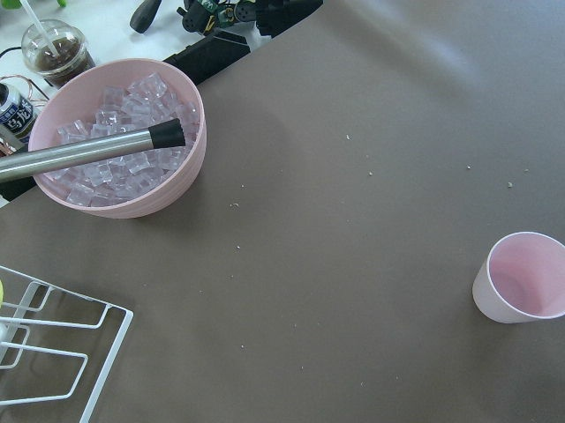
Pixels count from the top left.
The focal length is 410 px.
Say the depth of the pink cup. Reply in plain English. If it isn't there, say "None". About 41.6 cm from the camera.
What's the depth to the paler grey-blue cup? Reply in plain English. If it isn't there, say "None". None
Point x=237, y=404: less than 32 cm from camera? no
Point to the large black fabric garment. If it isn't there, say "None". None
